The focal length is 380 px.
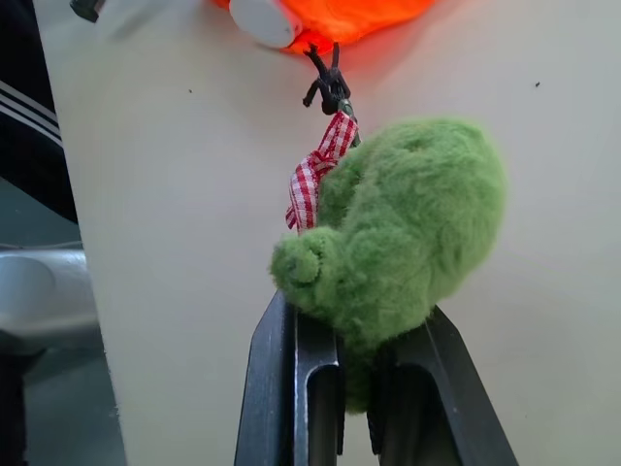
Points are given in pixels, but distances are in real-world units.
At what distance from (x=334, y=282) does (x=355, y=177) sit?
0.109 ft

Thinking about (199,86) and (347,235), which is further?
(199,86)

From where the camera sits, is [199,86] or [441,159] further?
[199,86]

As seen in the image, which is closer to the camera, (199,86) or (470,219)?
(470,219)

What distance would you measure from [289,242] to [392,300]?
0.020m

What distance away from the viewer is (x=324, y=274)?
64mm

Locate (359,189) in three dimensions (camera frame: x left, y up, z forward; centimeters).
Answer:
(-1.0, 0.8, 7.3)

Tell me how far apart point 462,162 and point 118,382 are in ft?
0.508

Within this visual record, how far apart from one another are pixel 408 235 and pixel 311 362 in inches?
1.02

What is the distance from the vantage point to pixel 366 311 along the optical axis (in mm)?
63

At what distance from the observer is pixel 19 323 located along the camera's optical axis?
0.343 meters

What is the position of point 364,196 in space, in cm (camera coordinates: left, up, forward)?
(-1.1, 0.7, 7.0)

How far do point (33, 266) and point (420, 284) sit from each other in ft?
1.428

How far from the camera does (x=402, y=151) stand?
0.070m

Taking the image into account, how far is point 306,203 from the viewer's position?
9.5 cm

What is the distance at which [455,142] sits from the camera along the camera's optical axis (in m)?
0.067

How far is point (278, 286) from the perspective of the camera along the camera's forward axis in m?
0.068

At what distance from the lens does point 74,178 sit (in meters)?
0.218

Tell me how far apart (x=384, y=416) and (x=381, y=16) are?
0.194 m

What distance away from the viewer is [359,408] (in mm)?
73

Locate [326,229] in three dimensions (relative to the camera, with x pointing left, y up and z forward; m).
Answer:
(-0.004, 0.001, 0.068)
